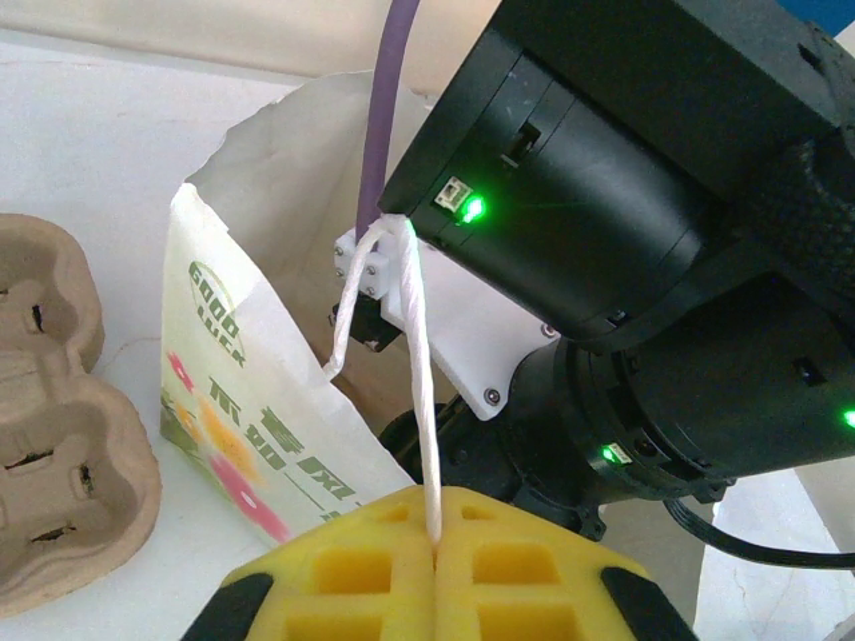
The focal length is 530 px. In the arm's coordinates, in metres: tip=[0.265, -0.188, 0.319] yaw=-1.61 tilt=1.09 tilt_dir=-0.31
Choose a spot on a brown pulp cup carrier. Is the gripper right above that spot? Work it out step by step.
Brown pulp cup carrier: pixel (78, 466)
Going straight down, the gripper lands at: (216, 615)
Error right in the image ≈ -0.095 m
Error up in the image ≈ 0.070 m
Image right, in the arm's axes = (cos(yaw), sin(yaw)) = (cos(-1.61), sin(-1.61)) = (-0.039, -0.999)
Image up, in the arm's axes = (-sin(yaw), cos(yaw)) = (0.999, -0.039)
Move = error right · image right + error up · image up = -0.095 · (-0.039, -0.999) + 0.070 · (0.999, -0.039) = (0.074, 0.092) m
Target = tip + move = (0.265, -0.188) + (0.074, 0.092) = (0.339, -0.096) m
Length of the move = √(0.074² + 0.092²) = 0.118 m
Lined up (within 0.02 m)? 0.118 ≥ 0.02, so no
